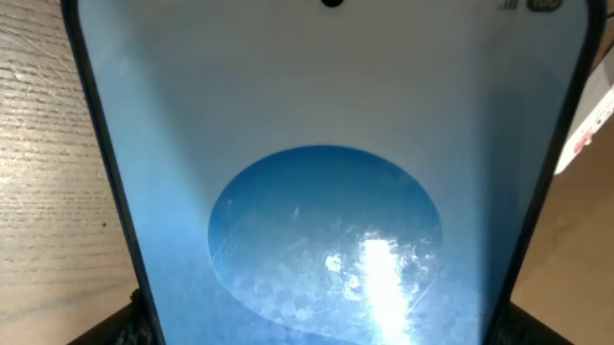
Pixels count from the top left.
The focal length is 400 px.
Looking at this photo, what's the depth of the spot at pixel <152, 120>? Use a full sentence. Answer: In this image, the depth of the spot at pixel <152, 120> is roughly 7 centimeters.
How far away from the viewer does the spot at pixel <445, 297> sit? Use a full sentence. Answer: The scene depth at the spot at pixel <445, 297> is 8 centimeters.
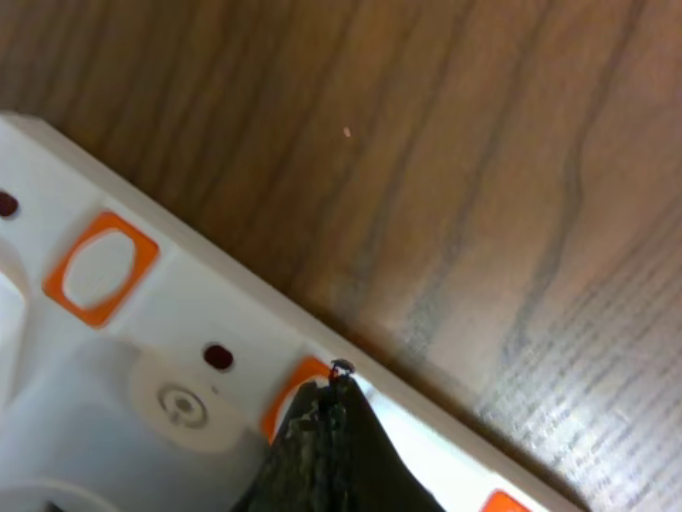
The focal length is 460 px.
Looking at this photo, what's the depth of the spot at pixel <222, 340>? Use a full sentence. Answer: In this image, the depth of the spot at pixel <222, 340> is roughly 10 centimeters.
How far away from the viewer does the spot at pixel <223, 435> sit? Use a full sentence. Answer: The scene depth at the spot at pixel <223, 435> is 8 centimeters.
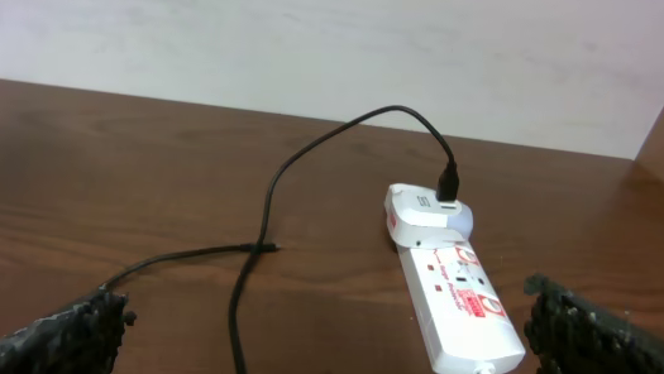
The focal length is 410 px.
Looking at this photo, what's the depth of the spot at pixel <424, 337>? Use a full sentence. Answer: In this image, the depth of the spot at pixel <424, 337> is roughly 29 centimeters.
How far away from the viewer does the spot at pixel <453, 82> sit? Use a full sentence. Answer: The scene depth at the spot at pixel <453, 82> is 57 centimeters.
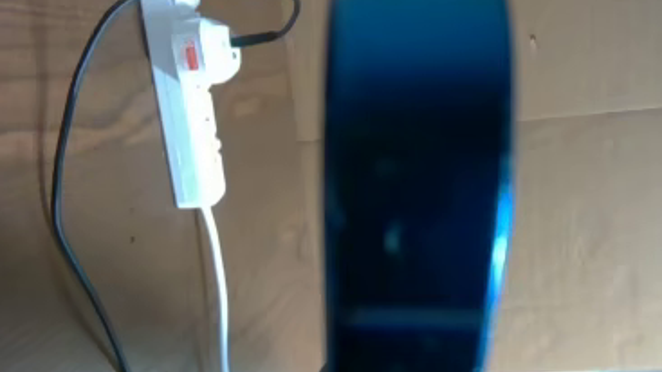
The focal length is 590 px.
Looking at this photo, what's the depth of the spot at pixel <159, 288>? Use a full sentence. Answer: In this image, the depth of the spot at pixel <159, 288> is roughly 47 centimeters.
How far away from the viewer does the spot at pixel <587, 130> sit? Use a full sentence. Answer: The scene depth at the spot at pixel <587, 130> is 84 centimeters.
